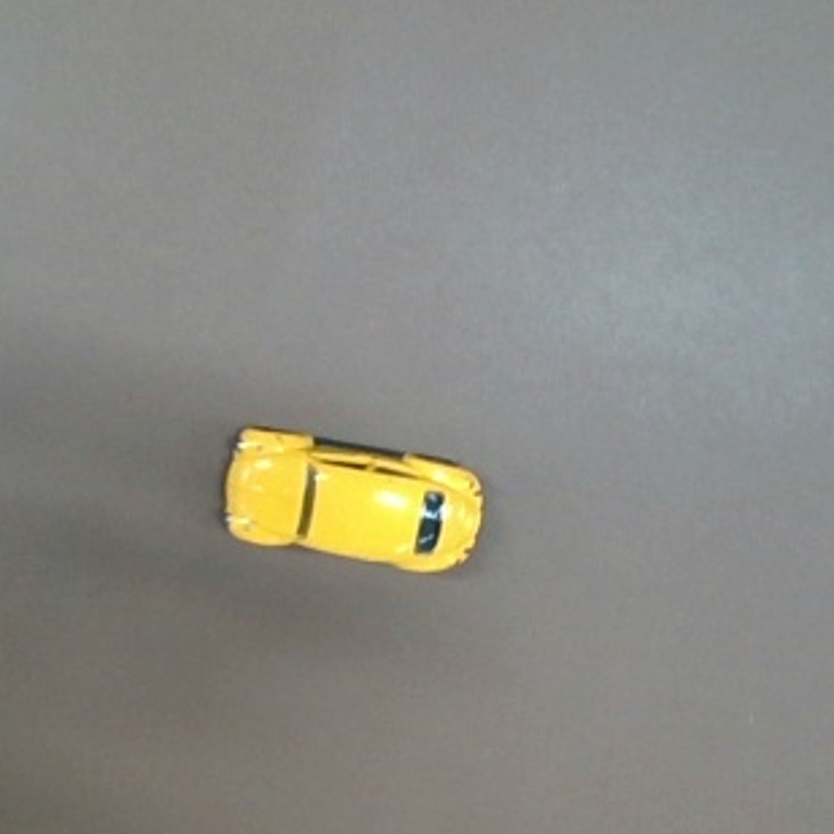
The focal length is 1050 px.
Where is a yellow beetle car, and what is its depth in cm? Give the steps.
Location: (333, 497)
Opposite edges: (229, 479), (479, 523)
Span in pixels = √((479 - 229)² + (523 - 479)²) = 254 px
True span ≈ 10.2 cm
Distance from the camera = focal length × true span / span in pixels = 1050 × 10.2 / 254 = 42.2 cm
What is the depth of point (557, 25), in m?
0.415
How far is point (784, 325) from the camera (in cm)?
42.6
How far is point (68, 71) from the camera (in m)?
0.430
